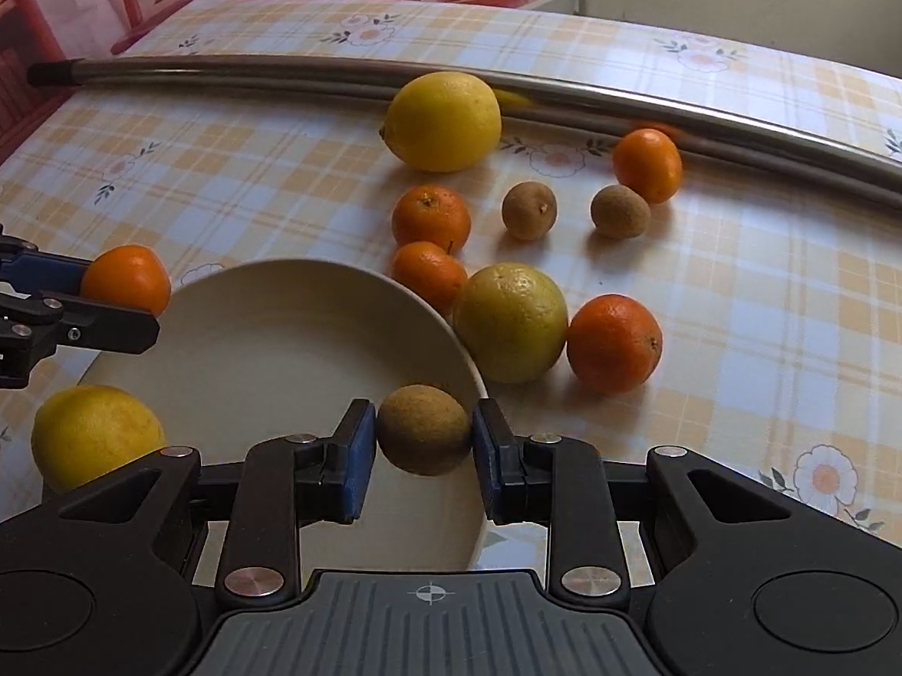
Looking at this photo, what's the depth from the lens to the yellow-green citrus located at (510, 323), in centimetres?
It's 21.0 cm away.
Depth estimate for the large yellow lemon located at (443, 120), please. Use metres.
Estimated at 0.290 m.
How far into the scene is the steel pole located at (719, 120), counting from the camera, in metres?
Around 0.276 m.
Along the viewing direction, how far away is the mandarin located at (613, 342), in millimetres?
Estimated at 203 mm.
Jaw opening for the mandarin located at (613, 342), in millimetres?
Looks like 38 mm.
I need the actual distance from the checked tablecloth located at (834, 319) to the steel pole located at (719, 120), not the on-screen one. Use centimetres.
Close to 12.4 cm.
